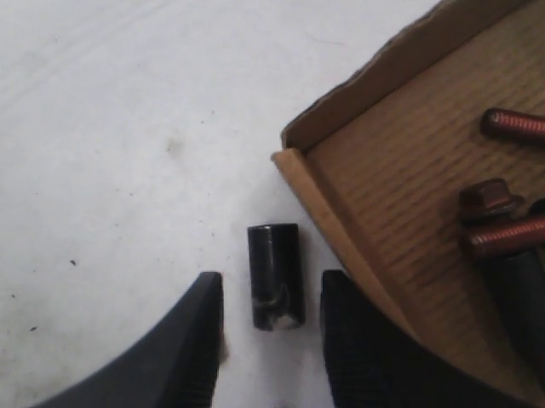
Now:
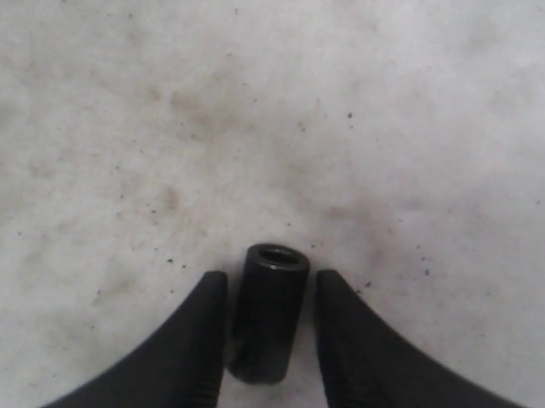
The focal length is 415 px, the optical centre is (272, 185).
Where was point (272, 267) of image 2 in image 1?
moved
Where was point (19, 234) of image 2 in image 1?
out of view
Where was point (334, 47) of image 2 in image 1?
out of view
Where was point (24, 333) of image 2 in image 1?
out of view
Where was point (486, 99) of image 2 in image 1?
out of view
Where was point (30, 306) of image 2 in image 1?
out of view
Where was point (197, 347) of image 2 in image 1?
on the gripper
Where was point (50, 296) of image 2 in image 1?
out of view
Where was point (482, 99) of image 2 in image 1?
out of view
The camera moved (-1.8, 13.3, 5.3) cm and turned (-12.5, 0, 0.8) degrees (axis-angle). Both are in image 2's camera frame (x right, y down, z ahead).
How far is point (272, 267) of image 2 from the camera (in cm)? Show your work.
Match in image 1: it moved, so can't triangulate
Depth ≈ 11.0 cm
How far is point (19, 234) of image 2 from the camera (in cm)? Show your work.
Match in image 1: out of view, so can't triangulate
Depth ≈ 12.4 cm
